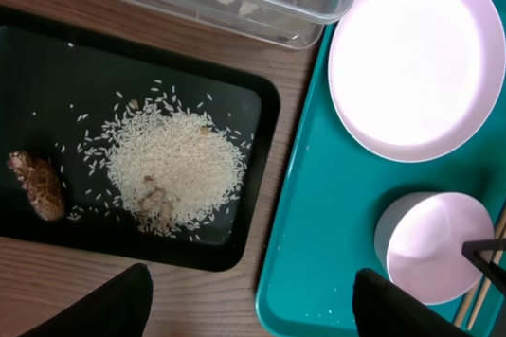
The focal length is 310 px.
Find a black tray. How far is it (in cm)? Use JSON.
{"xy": [37, 75], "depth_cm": 27.6}
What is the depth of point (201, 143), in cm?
30.3
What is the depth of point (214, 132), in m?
0.304
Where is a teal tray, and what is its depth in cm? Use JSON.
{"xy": [344, 184], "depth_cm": 33.5}
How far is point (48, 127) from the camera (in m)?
0.285
